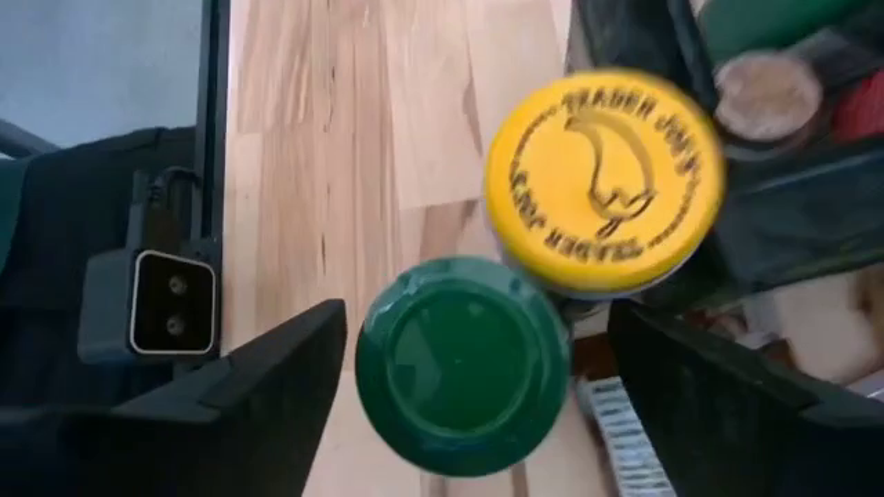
To wedge a folded napkin into the gap between the green-lidded oregano jar at 463,366 and the yellow-lidded jar at 600,180, which side of the green-lidded oregano jar at 463,366 should it go against, from the camera's view: left or right? -> right
Someone faces the lens and wants the green-lidded oregano jar at 463,366. Starting from the yellow-lidded jar at 600,180, which way should they reach, their right or left? -> right
